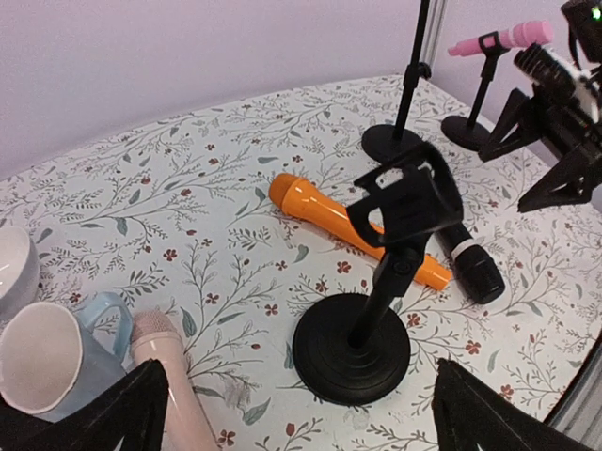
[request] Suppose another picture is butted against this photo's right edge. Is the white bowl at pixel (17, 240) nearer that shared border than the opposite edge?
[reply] No
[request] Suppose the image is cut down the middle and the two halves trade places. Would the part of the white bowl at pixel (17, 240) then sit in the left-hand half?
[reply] No
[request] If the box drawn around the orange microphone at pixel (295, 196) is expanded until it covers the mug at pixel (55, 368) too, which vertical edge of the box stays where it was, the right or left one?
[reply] Right
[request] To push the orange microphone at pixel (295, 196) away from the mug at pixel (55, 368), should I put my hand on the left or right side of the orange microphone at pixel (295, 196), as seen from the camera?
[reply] Left
